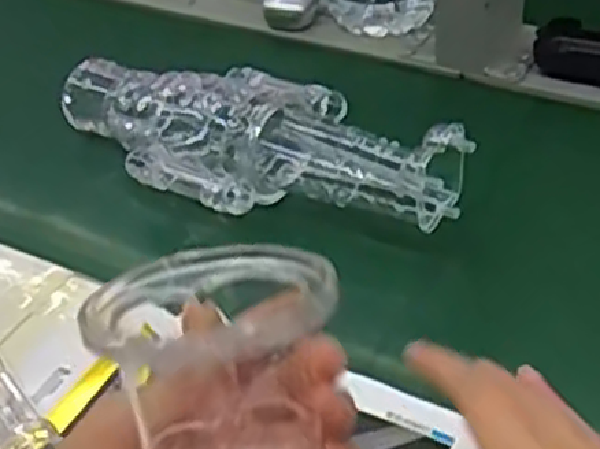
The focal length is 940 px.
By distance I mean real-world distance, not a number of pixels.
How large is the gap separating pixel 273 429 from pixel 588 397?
456mm

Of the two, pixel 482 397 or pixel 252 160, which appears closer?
pixel 482 397

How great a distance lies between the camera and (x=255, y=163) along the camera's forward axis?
60.3 cm

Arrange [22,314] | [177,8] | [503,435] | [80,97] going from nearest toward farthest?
1. [503,435]
2. [22,314]
3. [80,97]
4. [177,8]

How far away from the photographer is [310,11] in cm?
77.3

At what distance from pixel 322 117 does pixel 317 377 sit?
0.370 meters

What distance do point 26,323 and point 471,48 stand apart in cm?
37.6

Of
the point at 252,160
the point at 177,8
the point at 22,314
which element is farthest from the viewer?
the point at 177,8

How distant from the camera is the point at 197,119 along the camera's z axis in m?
0.609

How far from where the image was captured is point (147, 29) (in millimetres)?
895

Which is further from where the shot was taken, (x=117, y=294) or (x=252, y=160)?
(x=252, y=160)

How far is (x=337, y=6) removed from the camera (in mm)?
797

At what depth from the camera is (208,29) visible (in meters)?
0.839

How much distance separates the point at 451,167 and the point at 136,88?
8.81 inches

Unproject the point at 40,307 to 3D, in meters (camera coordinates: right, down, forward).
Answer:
(-0.150, 0.048, 0.537)

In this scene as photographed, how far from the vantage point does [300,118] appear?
0.615m

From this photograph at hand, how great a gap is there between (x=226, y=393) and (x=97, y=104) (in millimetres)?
422

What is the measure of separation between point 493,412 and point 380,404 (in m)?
0.156

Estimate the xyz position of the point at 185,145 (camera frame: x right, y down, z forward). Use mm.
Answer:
(-74, -51, 610)

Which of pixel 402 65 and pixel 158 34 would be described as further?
pixel 158 34

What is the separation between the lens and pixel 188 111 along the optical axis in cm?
61.0

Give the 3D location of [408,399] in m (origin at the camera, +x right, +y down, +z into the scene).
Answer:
(0.057, 0.091, 0.487)

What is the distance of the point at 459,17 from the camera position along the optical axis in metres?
0.680
